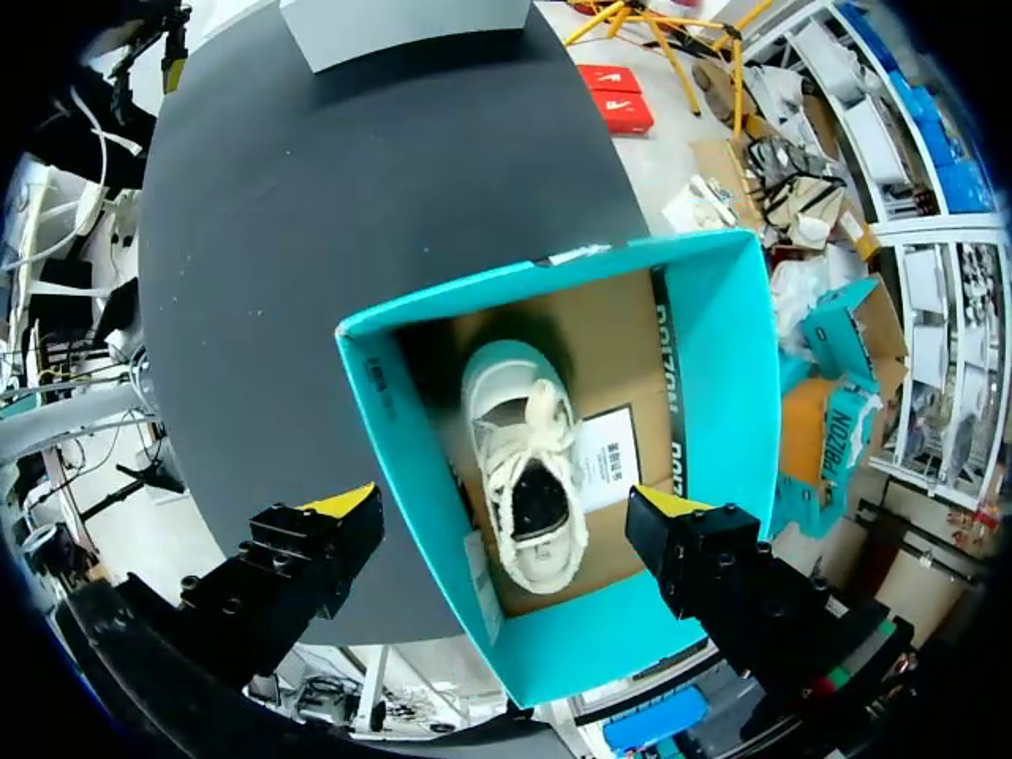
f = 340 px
<question>Do you think the shoe at <522, 422> is too wide for the gripper fingers if they open to 20 centimeters? Answer yes or no.</question>
<answer>No.</answer>
<question>To land on the paper label at <606, 438>, should the box at <563, 649> move up or down on screen?</question>
<answer>up</answer>
<question>If the robot picked up the box at <563, 649> and carried it over to the shoe at <522, 422>, would it move up or down in the image?</question>
<answer>up</answer>
